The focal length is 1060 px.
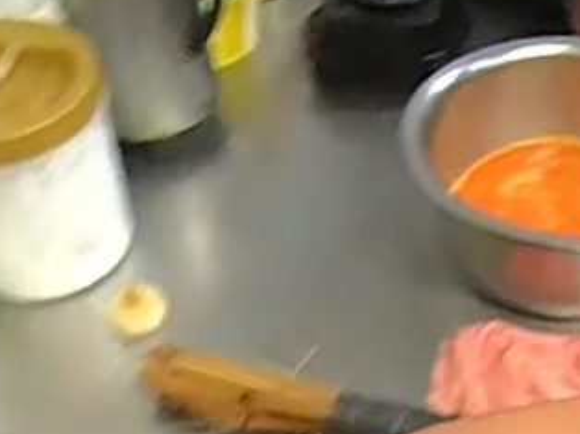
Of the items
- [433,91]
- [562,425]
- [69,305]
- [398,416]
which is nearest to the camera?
[562,425]

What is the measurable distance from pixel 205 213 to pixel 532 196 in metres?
0.292

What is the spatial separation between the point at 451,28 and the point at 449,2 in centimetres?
2.5

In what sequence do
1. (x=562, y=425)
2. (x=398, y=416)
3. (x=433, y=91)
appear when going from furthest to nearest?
(x=433, y=91) > (x=398, y=416) > (x=562, y=425)

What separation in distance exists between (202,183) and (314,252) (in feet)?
0.384

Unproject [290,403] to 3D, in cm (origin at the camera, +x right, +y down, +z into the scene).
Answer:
(0.1, 12.2, 68.8)

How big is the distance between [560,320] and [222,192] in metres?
0.335

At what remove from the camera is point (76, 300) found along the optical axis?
2.713ft

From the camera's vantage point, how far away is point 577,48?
81.7 centimetres

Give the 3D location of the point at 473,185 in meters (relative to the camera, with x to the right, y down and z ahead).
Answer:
(0.144, -0.025, 0.823)

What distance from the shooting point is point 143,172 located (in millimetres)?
935

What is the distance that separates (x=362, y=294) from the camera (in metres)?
0.936

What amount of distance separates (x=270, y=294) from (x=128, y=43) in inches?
9.87

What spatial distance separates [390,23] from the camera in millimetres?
943

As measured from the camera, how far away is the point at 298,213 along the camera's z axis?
0.949 meters

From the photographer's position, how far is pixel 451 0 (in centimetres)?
96.7

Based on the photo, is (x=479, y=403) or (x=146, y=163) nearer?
(x=479, y=403)

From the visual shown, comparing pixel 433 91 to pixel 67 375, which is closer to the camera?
pixel 433 91

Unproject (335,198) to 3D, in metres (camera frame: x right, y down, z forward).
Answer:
(0.041, -0.017, 0.950)

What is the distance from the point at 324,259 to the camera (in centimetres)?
94.5

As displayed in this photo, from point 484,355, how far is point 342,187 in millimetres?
278

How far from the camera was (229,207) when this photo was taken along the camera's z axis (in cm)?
94.6
